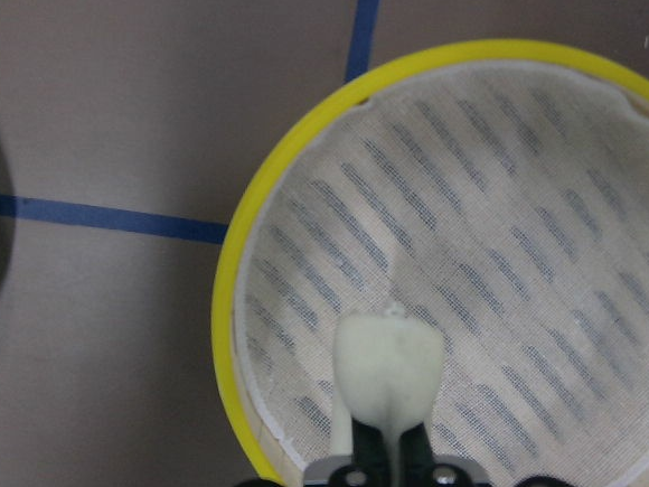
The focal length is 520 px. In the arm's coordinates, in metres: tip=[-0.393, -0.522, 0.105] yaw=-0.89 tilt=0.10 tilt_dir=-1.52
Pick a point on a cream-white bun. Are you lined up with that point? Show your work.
Cream-white bun: at (388, 358)
Where the gripper would land: (353, 330)
Gap right in the image ≈ 0.001 m
Gap up in the image ≈ 0.028 m, ignoring height (the point only appears below the landing spot because of the viewpoint)
Image right, in the arm's axes = (cos(yaw), sin(yaw)) = (cos(-0.89), sin(-0.89)) = (0.629, -0.777)
Image up, in the arm's axes = (-sin(yaw), cos(yaw)) = (0.777, 0.629)
Move = gap right · image right + gap up · image up = 0.001 · (0.629, -0.777) + 0.028 · (0.777, 0.629) = (0.022, 0.017) m
Target = tip + move = (-0.393, -0.522) + (0.022, 0.017) = (-0.371, -0.505) m
Distance to move = √(0.022² + 0.017²) = 0.028 m
Lined up (within 0.02 m)? 0.028 ≥ 0.02, so no
